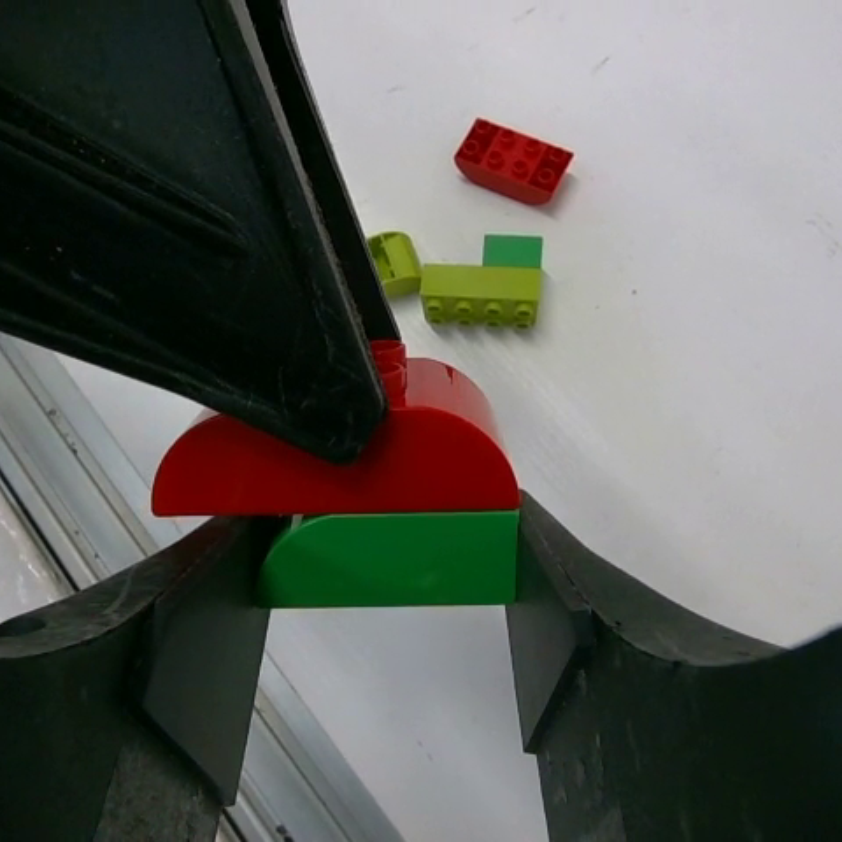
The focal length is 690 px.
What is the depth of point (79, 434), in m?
0.403
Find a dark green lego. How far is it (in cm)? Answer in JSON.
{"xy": [392, 558], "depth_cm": 12.2}
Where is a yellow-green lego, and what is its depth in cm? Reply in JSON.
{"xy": [483, 292], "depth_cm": 36.5}
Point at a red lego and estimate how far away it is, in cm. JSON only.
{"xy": [514, 158], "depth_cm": 40.1}
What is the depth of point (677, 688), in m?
0.050
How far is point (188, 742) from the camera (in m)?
0.094
